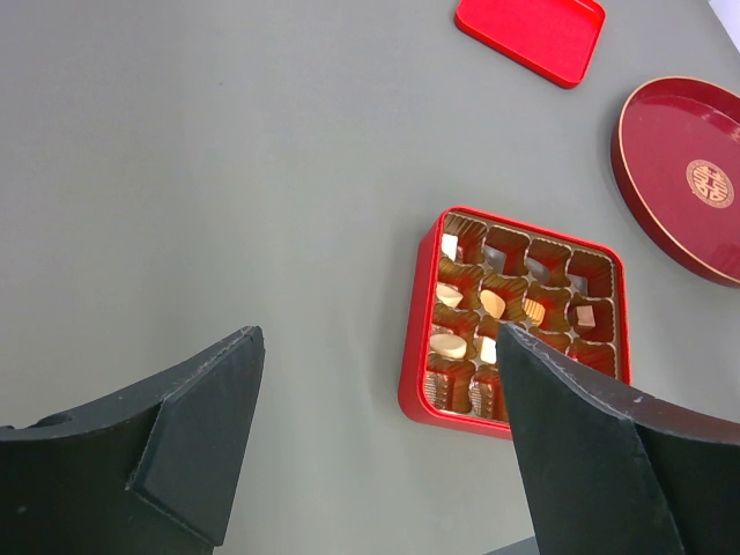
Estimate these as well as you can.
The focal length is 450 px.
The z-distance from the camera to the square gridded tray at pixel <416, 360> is 0.354 meters.
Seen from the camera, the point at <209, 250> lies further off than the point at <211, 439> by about 0.285 meters.
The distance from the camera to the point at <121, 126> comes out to 0.411 meters.
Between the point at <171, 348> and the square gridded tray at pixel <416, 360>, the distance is 0.193 meters.
